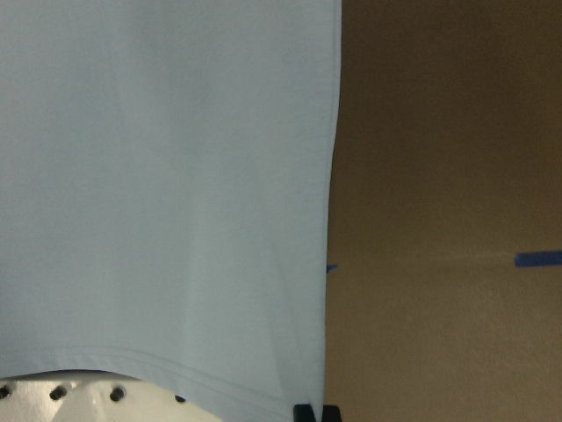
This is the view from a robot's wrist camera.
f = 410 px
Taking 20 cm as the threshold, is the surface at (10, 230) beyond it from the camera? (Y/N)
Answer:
Y.
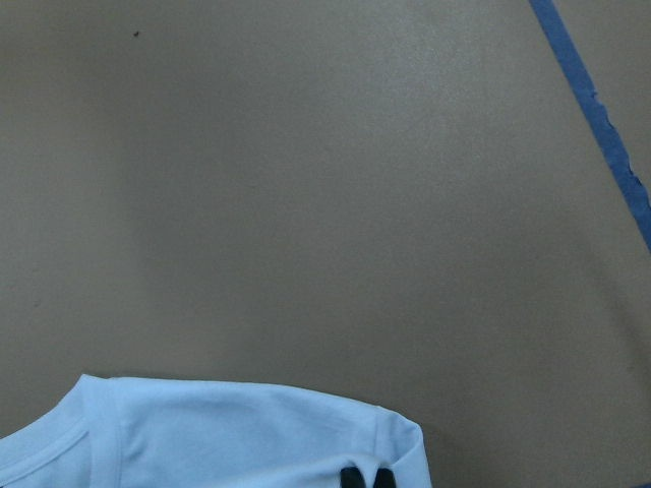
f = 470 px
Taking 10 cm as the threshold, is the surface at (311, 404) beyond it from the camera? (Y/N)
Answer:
Y.
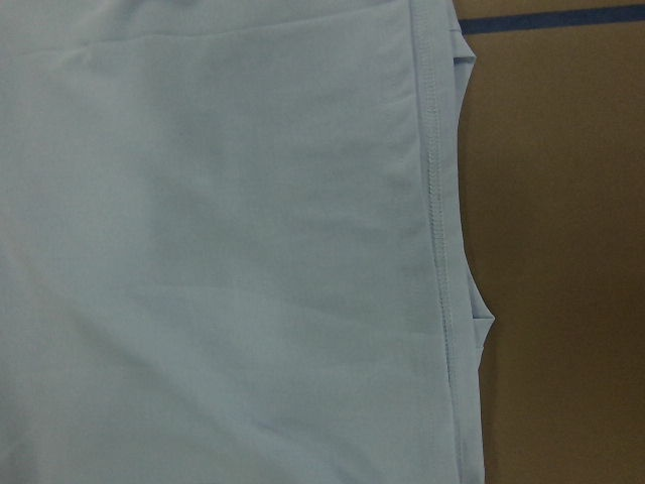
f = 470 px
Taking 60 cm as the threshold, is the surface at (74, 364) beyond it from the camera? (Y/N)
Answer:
N.
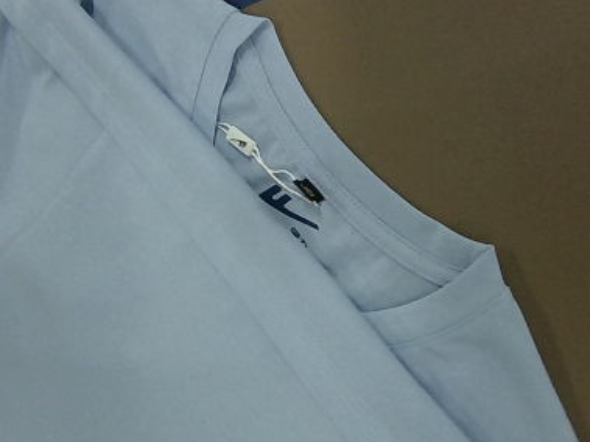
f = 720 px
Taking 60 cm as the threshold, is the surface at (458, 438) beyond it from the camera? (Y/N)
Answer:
N.
